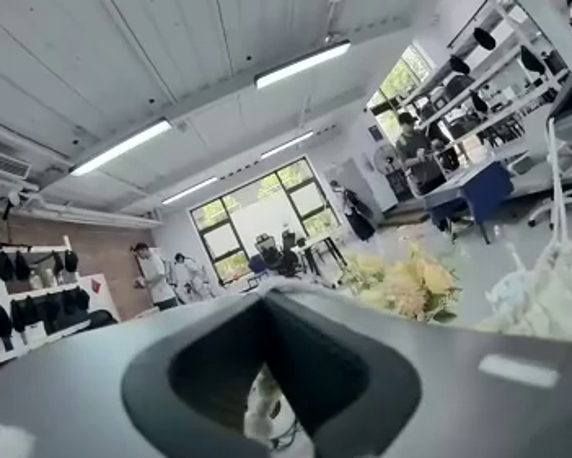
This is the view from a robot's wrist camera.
how far is it the surface at 165,186 to the surface at 448,124
Answer in meters. Format: JSON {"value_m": 4.72}
How far do you reckon the surface at 339,178 is from the surface at 57,101? Answer in meters. Format: JSON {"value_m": 5.06}
What's the z-distance of the surface at 57,101 from the camera? Answer in meters. Format: JSON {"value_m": 1.47}
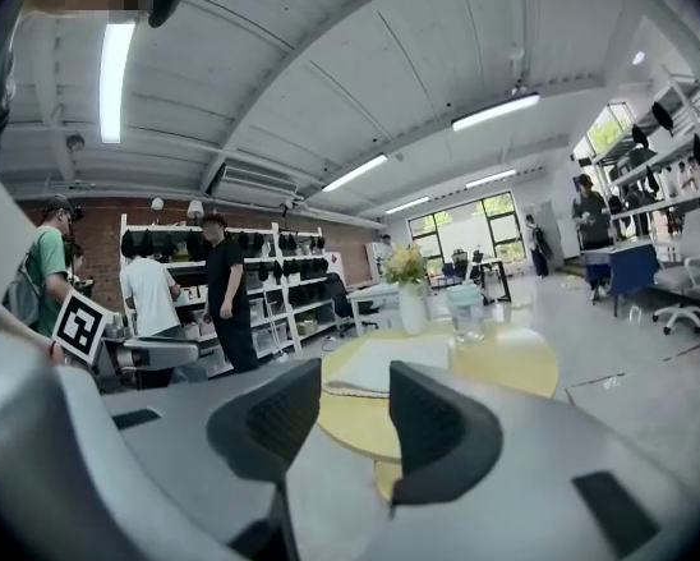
how far is it the surface at 414,161 to the surface at 207,160
Answer in meters. Format: JSON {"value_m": 3.57}
How far do you reckon the surface at 521,180 is from the surface at 427,203? Answer in meters. Format: JSON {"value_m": 2.73}
What's the z-distance of the surface at 295,334 from the camera? Answer in meters. Format: JSON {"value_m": 2.88}
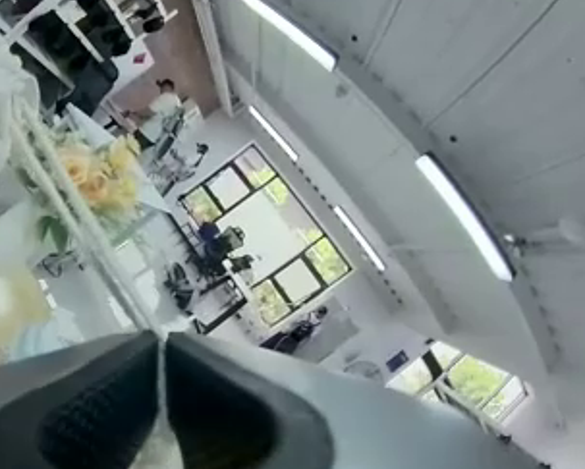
how far is it the surface at 439,174 to the surface at 163,20
Answer in meters. Format: JSON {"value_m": 2.99}
How far do you reckon the surface at 363,307 is from the surface at 342,103? Answer in meters. Format: JSON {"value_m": 3.75}
What's the z-distance of the surface at 346,112 from the camera? Answer in meters. Format: JSON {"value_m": 3.43}
